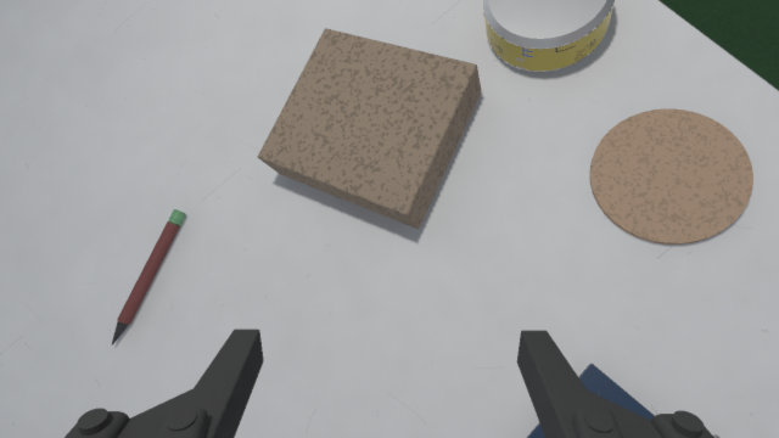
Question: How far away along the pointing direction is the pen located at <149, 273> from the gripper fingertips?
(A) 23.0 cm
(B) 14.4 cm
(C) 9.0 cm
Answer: (A) 23.0 cm

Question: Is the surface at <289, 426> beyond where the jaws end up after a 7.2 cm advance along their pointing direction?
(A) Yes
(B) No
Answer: (A) Yes

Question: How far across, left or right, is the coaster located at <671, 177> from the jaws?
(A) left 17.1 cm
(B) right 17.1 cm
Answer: (B) right 17.1 cm

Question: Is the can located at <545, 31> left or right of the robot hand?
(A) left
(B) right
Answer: (B) right

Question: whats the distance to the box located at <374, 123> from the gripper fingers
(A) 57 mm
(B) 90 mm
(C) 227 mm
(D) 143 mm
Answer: (C) 227 mm

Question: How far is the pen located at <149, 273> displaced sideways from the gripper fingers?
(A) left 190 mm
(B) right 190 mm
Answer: (A) left 190 mm

